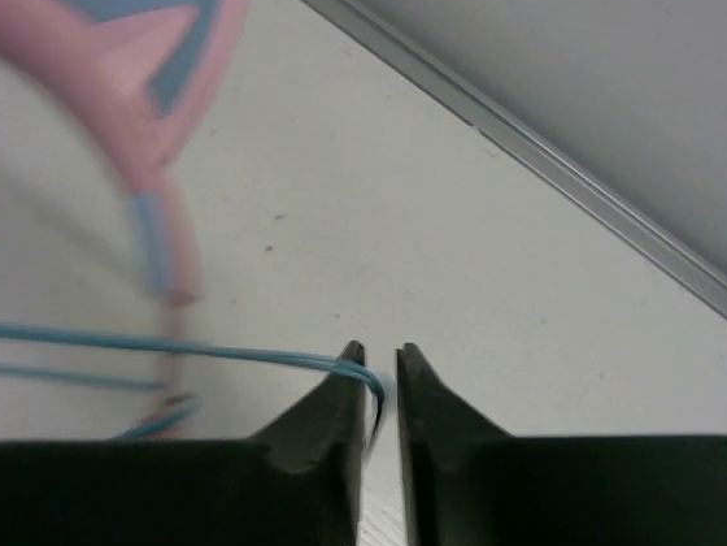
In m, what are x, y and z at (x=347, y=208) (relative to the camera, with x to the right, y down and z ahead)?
(-0.013, -0.050, 0.403)

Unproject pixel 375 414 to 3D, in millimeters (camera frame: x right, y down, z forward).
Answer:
(8, 91, 332)

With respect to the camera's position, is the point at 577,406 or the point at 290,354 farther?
the point at 577,406

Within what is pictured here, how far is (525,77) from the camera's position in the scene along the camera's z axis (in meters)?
0.469

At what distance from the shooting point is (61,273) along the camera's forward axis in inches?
13.71

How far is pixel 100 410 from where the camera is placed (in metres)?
0.324

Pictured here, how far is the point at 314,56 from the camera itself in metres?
0.451

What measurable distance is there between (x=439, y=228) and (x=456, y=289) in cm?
5.2

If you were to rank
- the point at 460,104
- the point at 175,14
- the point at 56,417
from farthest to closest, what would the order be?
the point at 460,104, the point at 56,417, the point at 175,14

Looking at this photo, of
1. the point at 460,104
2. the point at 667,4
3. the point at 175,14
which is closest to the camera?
the point at 175,14

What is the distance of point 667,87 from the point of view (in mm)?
398

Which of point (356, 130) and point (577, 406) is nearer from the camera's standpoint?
point (577, 406)

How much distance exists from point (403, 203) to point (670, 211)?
0.263m

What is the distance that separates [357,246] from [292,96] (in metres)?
0.142

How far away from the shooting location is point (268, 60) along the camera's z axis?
17.32 inches

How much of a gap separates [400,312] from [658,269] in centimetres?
24.2

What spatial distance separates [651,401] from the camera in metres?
0.390

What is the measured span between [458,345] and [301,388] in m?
0.119

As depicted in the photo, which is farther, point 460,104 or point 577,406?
point 460,104

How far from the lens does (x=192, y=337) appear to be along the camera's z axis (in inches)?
13.74

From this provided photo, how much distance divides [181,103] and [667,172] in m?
0.455

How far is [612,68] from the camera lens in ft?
1.365

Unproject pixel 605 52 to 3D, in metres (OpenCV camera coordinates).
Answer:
(0.198, -0.180, 0.410)
